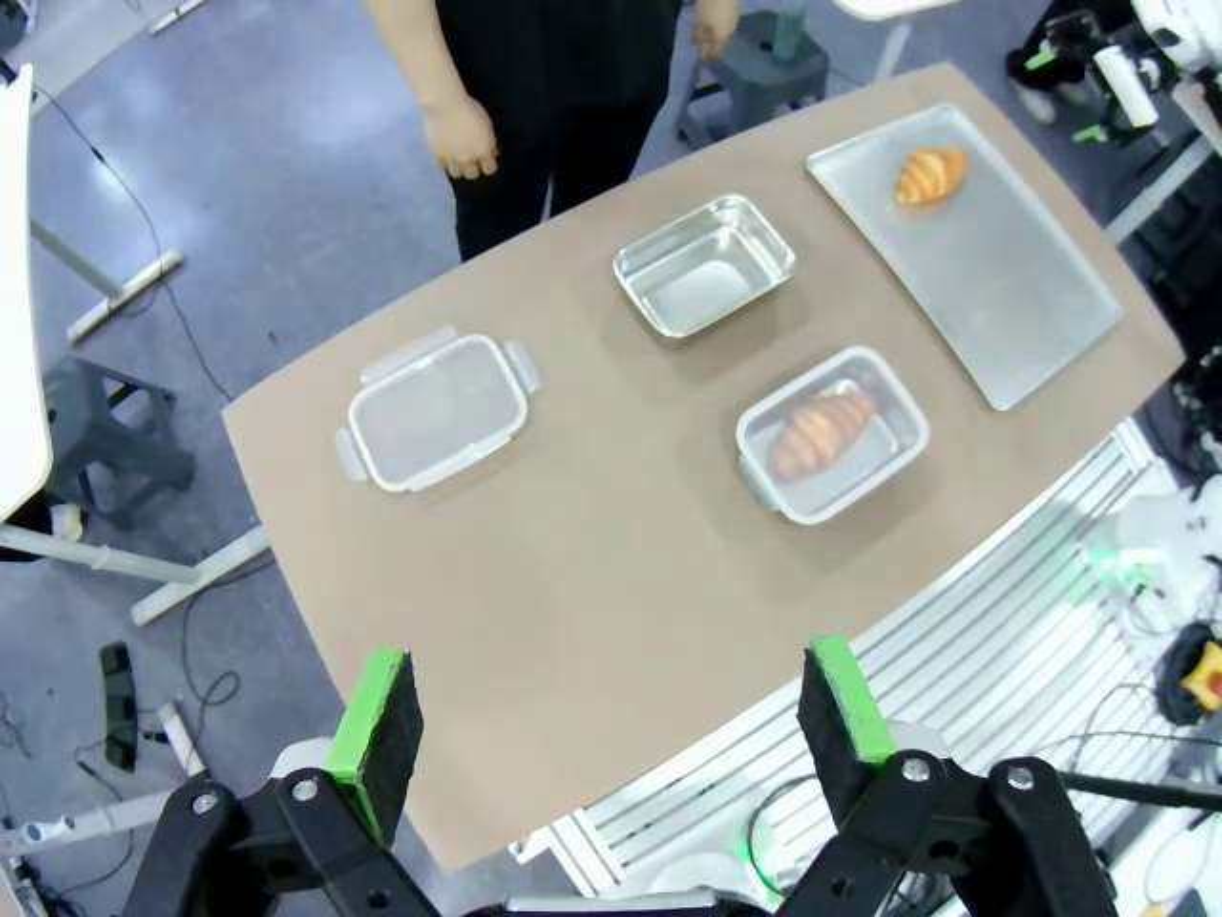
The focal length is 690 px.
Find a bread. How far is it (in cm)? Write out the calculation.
Location: (821, 430)
Edge pixels: (804, 405), (836, 459)
Apparent size = sqrt((836 - 804)^2 + (459 - 405)^2) = 63 px
Actual size: about 6.6 cm
Distance = focal length * actual size / apparent size = 690 * 6.6 / 63 = 72.3 cm
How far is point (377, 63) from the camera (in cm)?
202.1
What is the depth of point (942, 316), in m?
0.775
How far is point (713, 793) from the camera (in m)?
0.773
